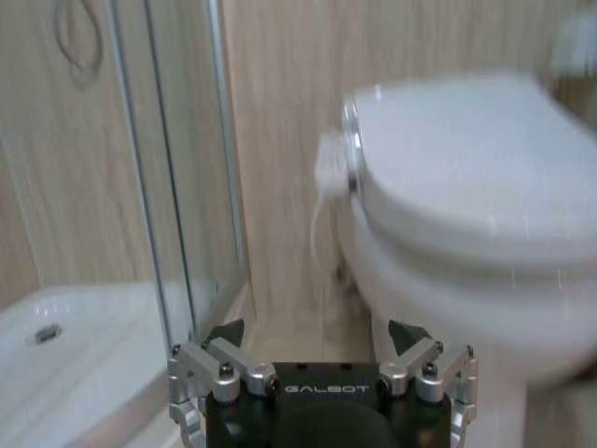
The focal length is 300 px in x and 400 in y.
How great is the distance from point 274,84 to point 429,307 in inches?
29.68

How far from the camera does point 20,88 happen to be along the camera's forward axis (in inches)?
40.67

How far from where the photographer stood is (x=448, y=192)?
415 mm

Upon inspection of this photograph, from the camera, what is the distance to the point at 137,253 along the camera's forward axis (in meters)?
1.121

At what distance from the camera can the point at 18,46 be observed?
39.67 inches

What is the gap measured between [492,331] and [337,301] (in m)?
0.741

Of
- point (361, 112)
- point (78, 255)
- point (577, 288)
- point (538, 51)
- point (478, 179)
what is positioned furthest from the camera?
point (78, 255)

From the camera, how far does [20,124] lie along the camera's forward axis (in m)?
1.057

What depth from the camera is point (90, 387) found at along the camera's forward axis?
0.782 m

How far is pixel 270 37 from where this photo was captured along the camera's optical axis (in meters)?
0.957

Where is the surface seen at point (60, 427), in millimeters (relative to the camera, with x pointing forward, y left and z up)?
(690, 551, -341)

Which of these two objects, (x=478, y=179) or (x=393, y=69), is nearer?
(x=478, y=179)

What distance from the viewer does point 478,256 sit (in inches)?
14.19

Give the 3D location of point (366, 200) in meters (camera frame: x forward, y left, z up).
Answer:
(0.524, -0.110, 0.035)

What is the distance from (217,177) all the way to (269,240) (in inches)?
9.43

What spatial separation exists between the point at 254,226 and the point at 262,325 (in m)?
0.278

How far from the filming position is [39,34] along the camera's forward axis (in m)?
0.995

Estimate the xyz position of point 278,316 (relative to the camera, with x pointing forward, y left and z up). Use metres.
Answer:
(1.144, 0.088, -0.251)

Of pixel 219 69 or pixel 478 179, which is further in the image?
pixel 219 69

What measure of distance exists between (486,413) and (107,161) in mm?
1202

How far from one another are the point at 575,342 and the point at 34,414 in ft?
3.468

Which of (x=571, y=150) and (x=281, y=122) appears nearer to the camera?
(x=571, y=150)

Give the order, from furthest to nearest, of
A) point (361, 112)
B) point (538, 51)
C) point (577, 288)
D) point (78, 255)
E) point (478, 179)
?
point (78, 255) → point (538, 51) → point (361, 112) → point (478, 179) → point (577, 288)
